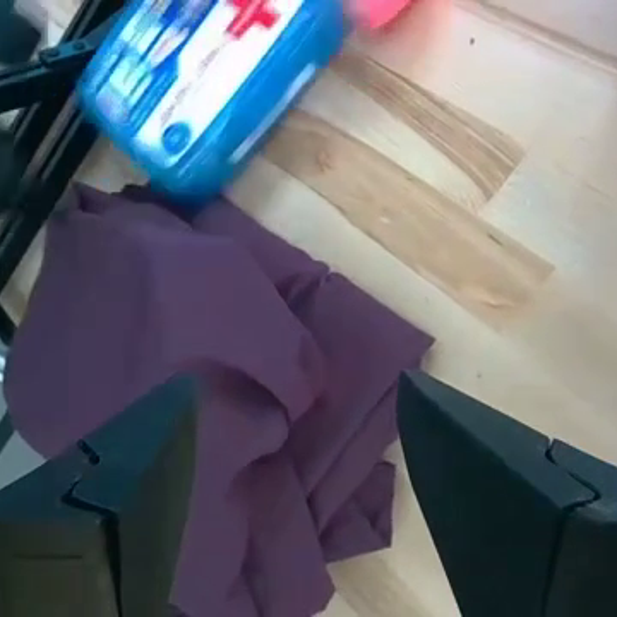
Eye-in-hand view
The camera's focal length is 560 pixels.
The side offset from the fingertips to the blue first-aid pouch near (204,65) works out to 4 centimetres left.
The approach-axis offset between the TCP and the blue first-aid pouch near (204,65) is 27 centimetres.
